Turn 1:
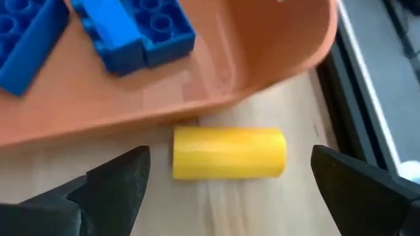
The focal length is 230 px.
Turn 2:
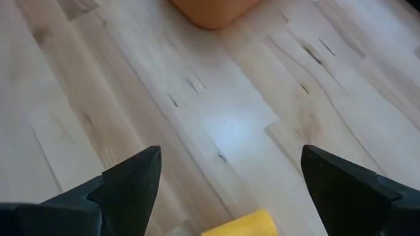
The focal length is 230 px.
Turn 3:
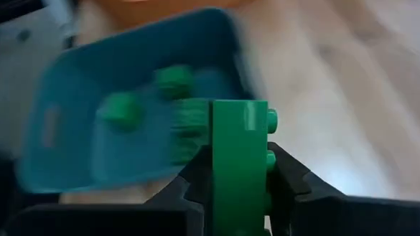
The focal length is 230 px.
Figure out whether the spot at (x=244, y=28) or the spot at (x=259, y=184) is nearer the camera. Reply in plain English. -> Should be the spot at (x=259, y=184).
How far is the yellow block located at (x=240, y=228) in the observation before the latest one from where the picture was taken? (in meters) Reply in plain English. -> About 0.19 metres.
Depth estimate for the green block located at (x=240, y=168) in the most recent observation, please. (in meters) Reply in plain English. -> 0.08 metres, roughly.
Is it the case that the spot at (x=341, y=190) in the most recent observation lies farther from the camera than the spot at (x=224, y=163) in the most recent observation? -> yes
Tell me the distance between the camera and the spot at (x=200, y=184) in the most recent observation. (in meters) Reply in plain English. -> Roughly 0.07 metres from the viewpoint.
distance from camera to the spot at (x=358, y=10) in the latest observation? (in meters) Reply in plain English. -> I'd say 0.28 metres.
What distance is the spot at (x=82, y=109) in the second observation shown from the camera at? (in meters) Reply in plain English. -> I'd say 0.25 metres.
